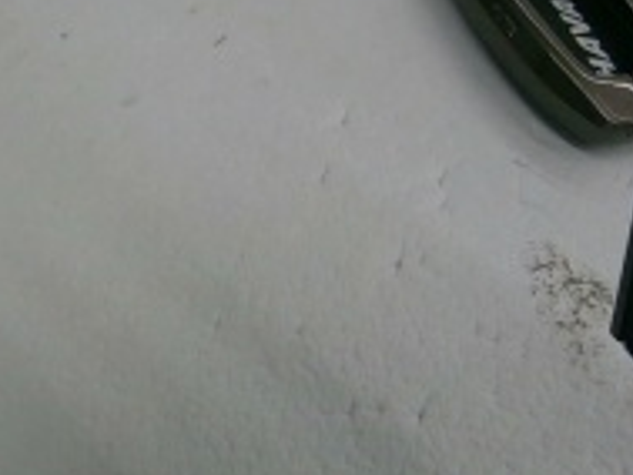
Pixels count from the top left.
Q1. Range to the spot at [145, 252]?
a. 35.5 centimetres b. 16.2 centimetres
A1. b

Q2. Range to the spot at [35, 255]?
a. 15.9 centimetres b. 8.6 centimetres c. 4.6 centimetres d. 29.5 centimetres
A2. a

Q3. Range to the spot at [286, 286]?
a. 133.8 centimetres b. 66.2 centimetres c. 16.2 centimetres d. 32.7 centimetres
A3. c

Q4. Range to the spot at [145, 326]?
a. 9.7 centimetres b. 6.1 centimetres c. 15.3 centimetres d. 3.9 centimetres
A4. c

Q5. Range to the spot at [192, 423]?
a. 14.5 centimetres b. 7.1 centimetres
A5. a

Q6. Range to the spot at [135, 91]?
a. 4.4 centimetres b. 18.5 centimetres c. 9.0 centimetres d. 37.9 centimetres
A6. b

